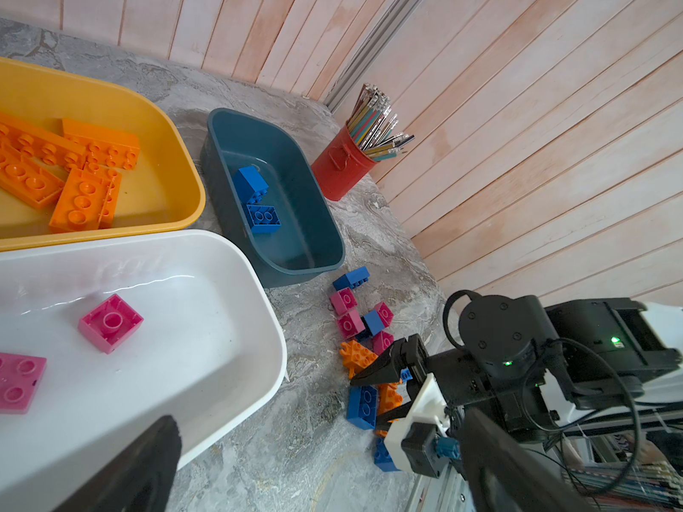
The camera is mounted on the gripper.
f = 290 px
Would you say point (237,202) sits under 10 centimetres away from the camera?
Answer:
no
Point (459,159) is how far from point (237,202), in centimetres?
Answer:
roughly 62.3 centimetres
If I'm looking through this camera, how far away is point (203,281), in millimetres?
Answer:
roughly 308 millimetres
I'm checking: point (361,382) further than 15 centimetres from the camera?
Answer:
yes
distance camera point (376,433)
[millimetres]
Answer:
roughly 389 millimetres
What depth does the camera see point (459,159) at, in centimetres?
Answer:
roughly 75.5 centimetres
